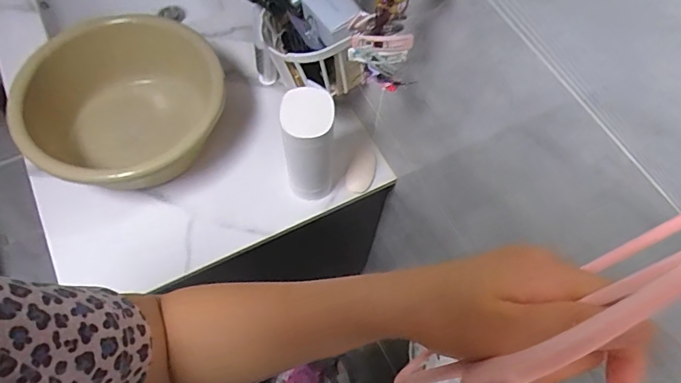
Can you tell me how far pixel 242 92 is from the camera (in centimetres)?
78.7

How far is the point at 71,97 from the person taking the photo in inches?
26.68

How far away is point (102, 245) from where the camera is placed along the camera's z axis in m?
0.716

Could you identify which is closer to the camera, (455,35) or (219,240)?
(455,35)

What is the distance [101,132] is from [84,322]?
51.1 centimetres

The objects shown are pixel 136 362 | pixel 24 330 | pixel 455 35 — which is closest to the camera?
pixel 24 330

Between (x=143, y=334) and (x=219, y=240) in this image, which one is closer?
(x=143, y=334)

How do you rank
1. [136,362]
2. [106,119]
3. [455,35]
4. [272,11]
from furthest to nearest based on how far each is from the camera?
[106,119], [272,11], [455,35], [136,362]

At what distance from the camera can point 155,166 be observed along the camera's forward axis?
594 mm

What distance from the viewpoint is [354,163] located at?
0.732 metres

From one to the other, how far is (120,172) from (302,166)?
8.73 inches

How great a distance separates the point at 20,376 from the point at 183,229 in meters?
0.478

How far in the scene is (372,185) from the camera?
715mm

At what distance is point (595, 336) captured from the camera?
0.532ft

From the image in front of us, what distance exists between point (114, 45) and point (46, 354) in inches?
20.54

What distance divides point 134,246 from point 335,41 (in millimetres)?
430

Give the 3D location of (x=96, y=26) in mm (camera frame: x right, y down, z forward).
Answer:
(-331, -224, 645)

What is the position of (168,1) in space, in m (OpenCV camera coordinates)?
(-0.364, -0.404, 1.006)

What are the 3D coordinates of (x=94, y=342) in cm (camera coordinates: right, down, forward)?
(-14.7, 9.0, 28.3)

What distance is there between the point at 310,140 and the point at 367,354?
681 mm

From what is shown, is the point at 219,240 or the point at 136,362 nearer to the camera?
the point at 136,362

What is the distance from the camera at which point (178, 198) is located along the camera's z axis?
70.1 centimetres

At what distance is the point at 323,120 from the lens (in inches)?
22.12
